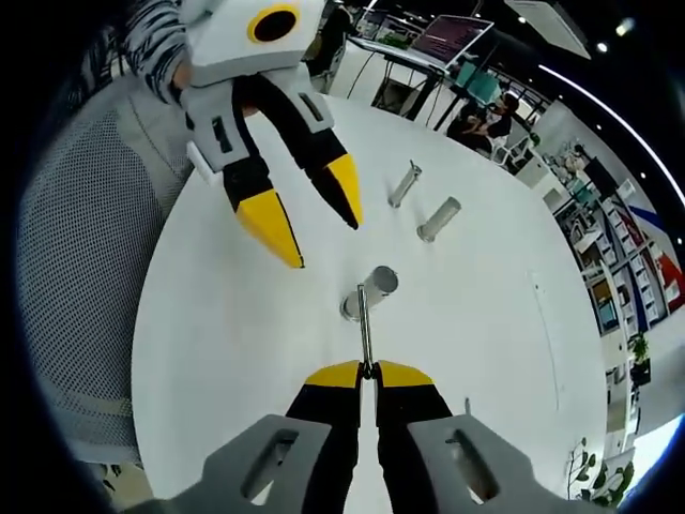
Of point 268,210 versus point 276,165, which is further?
point 276,165

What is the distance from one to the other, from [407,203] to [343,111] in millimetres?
277

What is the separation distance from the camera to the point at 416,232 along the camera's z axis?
0.278 m

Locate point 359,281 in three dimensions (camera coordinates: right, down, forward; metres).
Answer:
(0.003, 0.018, 0.214)

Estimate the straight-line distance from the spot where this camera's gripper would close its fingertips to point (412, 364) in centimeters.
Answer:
8.5

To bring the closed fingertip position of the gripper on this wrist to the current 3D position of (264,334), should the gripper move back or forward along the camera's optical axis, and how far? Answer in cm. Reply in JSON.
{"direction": "forward", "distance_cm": 3.4}

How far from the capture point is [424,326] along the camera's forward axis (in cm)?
21.3

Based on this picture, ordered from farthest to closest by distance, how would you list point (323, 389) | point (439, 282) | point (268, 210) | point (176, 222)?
point (439, 282) > point (176, 222) > point (268, 210) > point (323, 389)

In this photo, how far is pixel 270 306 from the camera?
173mm

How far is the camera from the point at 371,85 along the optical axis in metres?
1.463

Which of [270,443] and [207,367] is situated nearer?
[270,443]

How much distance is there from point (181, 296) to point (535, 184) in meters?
3.721

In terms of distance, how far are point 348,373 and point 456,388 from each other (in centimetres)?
15.9

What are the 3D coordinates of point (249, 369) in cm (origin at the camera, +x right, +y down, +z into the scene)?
(-7.9, 8.1, 14.2)

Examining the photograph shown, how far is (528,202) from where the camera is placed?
1.925 ft

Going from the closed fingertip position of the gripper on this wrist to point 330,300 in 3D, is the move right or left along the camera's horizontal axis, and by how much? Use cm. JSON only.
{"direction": "left", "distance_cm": 2.6}

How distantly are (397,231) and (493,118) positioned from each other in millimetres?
2405

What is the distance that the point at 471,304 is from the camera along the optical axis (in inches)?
9.87

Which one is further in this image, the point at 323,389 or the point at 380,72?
the point at 380,72

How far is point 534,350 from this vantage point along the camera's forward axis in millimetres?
256

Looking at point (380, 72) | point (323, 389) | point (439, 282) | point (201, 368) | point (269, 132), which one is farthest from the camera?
point (380, 72)

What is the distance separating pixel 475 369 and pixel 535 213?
0.661 metres

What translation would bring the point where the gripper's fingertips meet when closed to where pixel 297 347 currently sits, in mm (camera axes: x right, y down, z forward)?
(-50, 5, 38)

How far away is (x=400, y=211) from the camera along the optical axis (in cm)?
28.8

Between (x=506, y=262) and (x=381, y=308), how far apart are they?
0.890 ft

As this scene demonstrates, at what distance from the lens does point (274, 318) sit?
0.555ft

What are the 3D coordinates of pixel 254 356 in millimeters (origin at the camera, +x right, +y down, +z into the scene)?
(-77, 71, 148)
